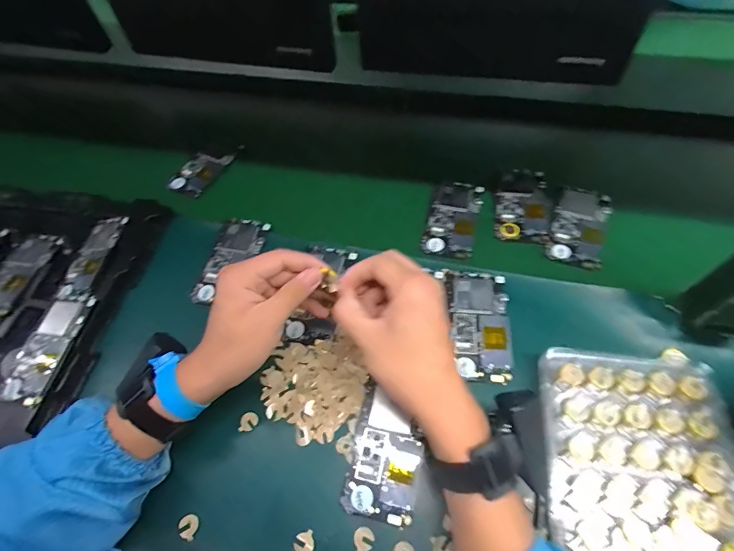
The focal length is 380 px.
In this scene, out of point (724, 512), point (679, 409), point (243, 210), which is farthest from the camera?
point (243, 210)

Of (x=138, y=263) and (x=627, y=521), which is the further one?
(x=138, y=263)

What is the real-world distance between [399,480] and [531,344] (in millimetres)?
219

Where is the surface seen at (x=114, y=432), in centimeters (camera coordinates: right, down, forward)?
(-21.2, 13.2, 32.2)

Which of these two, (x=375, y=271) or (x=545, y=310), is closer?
(x=375, y=271)

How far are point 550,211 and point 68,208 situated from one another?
658 mm

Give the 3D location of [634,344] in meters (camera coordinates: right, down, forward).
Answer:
(0.287, 0.074, 0.410)

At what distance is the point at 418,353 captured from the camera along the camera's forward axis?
0.284 meters

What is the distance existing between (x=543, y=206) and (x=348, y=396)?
0.349 meters

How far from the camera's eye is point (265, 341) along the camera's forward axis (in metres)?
0.325

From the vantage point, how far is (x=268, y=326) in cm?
32.7

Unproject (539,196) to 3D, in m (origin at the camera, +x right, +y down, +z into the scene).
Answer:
(0.231, -0.106, 0.513)

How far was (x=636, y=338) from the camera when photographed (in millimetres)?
409

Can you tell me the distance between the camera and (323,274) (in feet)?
1.157

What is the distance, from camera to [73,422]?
0.323 m

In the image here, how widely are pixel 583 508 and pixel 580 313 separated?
200 millimetres

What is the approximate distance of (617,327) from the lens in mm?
416

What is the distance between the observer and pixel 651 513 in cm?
30.0

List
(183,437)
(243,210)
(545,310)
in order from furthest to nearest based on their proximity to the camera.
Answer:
(243,210) > (545,310) > (183,437)

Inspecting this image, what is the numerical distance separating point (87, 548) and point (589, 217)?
0.630 meters

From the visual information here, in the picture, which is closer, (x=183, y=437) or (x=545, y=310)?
(x=183, y=437)

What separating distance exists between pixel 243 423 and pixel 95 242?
311 mm

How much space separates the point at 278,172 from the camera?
56.9 cm
